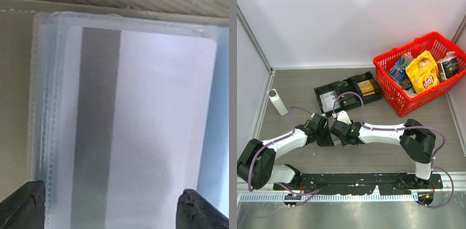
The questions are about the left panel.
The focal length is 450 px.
Quick one: depth of the holder at (8,100)? Give it in centimetres. -> 16 cm
Distance, pixel (22,59) to pixel (50,115)? Give it in centimetres. -> 3 cm
What distance separates the card at (144,134) from pixel (16,112)? Give it in centimetres. -> 5 cm
What depth does the camera see the card at (144,134) at? Give it in centimetres. -> 16 cm
Length of the straight line joining the holder at (8,100) and pixel (161,18)? Give it in centimetres. -> 6 cm
Let me know the depth of pixel (142,77). Give it in centimetres. -> 15 cm
Find the distance between pixel (22,59) and the camera. Give it in centimetres. -> 16 cm
Let me check the distance from pixel (51,70) to pixel (142,77). Give it in centimetres. -> 3 cm
